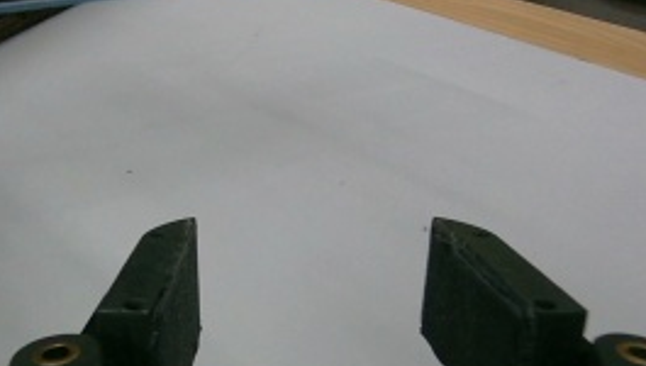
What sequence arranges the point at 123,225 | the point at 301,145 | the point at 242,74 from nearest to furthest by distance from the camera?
1. the point at 123,225
2. the point at 301,145
3. the point at 242,74

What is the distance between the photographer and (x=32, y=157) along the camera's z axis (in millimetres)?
311

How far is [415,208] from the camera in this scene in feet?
0.906

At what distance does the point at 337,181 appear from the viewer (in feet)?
0.954

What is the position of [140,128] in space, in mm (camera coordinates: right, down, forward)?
(-116, -35, 328)

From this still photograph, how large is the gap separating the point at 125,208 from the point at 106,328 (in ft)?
0.736

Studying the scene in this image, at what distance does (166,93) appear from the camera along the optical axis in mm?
355

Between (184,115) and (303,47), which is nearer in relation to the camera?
(184,115)

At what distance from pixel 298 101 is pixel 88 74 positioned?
159 mm

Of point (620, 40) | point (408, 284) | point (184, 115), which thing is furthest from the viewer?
point (620, 40)

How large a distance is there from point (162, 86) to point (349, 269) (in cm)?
19.8

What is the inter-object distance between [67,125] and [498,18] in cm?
32.8

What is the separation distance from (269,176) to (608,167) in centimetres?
17.9

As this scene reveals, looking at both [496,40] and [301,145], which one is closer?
[301,145]

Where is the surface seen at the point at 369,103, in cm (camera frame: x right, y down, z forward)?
(2.8, -4.9, 34.1)

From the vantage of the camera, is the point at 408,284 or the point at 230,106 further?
the point at 230,106

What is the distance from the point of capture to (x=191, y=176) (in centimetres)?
29.6

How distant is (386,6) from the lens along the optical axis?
42.9 cm

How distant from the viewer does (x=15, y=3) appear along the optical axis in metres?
0.397

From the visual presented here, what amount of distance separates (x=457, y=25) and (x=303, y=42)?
4.36 inches

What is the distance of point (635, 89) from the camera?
1.126 ft

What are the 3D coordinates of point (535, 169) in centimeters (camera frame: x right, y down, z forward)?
(11.1, -0.6, 29.5)

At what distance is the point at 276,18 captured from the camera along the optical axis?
42.2 centimetres
